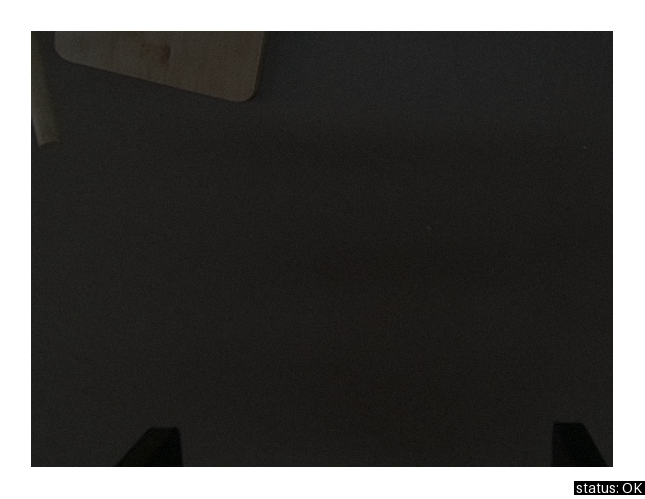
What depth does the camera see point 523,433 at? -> That's 58.5 centimeters.
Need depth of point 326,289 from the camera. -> Approximately 56.4 centimeters.
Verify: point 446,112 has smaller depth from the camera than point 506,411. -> Yes.
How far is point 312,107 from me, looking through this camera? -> Roughly 51.3 centimeters from the viewpoint.
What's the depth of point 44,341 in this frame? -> Point 44,341 sits about 62.0 centimeters away.
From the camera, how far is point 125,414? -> About 63.5 centimeters.
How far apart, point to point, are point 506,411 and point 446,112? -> 28.4 centimeters
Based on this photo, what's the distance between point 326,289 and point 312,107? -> approx 15.9 centimeters
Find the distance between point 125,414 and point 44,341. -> Roughly 10.0 centimeters in a straight line.
